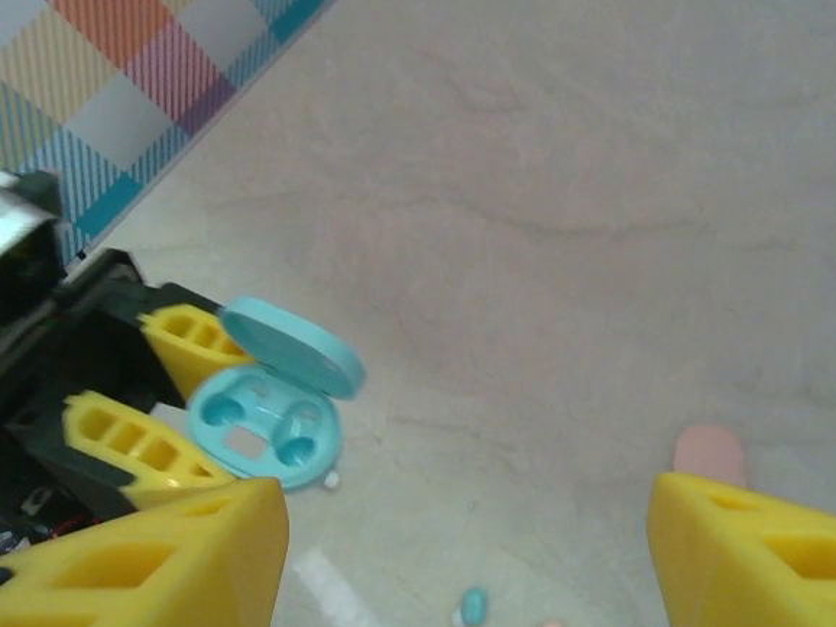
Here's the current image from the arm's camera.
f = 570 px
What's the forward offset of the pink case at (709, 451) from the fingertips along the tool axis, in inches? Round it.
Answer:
8 in
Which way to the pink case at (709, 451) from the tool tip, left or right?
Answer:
right
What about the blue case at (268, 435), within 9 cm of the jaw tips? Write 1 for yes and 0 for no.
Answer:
0
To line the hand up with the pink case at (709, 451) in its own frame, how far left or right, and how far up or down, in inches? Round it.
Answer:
6 in right / 7 in down
